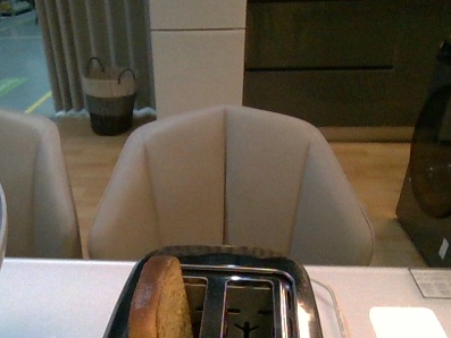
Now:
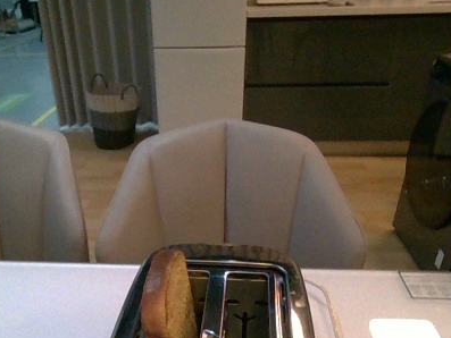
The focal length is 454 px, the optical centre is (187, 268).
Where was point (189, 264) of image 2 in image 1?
[185, 270]
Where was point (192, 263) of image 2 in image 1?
[188, 268]
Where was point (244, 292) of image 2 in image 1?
[246, 300]
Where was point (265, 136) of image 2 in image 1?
[267, 123]
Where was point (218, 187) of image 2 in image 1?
[217, 177]
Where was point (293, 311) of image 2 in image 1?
[301, 325]
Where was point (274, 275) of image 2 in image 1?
[279, 282]
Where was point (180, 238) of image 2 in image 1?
[177, 231]
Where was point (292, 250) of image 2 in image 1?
[295, 243]
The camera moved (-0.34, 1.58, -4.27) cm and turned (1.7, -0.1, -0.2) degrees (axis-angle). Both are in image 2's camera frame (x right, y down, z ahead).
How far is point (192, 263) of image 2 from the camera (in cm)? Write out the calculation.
In image 1: (188, 268)
Lens distortion: small
With the camera's turn undone = (188, 268) rotated by (-1.7, 0.1, 0.2) degrees = (189, 281)
Parallax in y = 281 - 263 = 18 px
Pixels from centre = 281 - 268 = 13 px
Depth = (focal length · move down - pixels from centre · move ahead) / parallax = (454 · 1.58 - 13 · (-4.27)) / 18 = (717.32 - (-55.51)) / 18 = 772.83 / 18 = 42.9 cm
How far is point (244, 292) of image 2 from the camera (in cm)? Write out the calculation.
In image 1: (246, 300)
Lens distortion: small
With the camera's turn undone = (246, 300) rotated by (-1.7, 0.1, 0.2) degrees = (247, 314)
Parallax in y = 314 - 292 = 22 px
Pixels from centre = 314 - 268 = 46 px
Depth = (focal length · move down - pixels from centre · move ahead) / parallax = (454 · 1.58 - 46 · (-4.27)) / 22 = (717.32 - (-196.42)) / 22 = 913.74 / 22 = 41.5 cm
